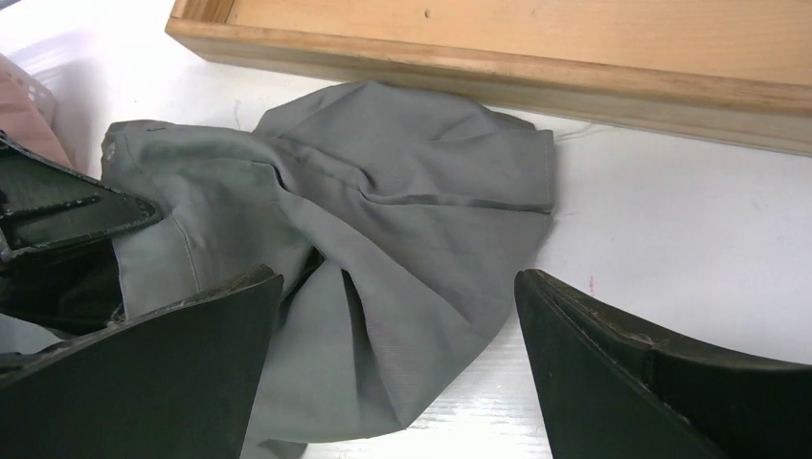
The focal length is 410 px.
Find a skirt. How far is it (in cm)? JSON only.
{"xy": [383, 249], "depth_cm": 28.3}
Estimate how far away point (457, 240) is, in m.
0.28
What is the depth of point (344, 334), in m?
0.27
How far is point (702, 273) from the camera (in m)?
0.26
